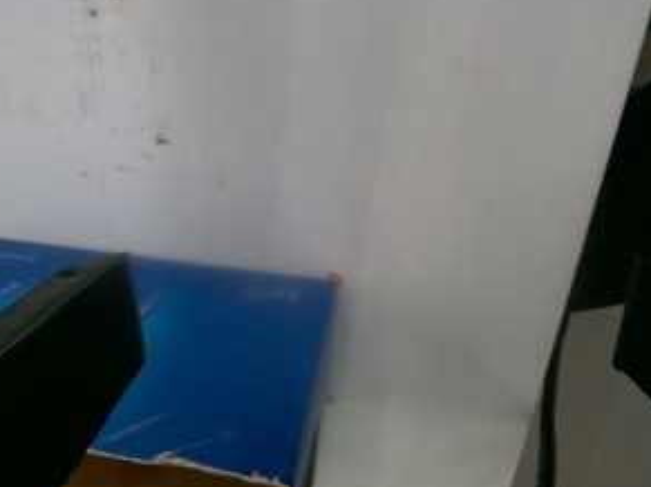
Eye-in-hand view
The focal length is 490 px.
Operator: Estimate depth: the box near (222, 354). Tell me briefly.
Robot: Its depth is about 227 mm.
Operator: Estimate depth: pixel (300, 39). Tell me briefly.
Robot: Its depth is about 264 mm.
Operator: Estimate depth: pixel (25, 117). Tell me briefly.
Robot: Its depth is about 296 mm.
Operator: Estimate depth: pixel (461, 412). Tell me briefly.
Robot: Its depth is about 337 mm.
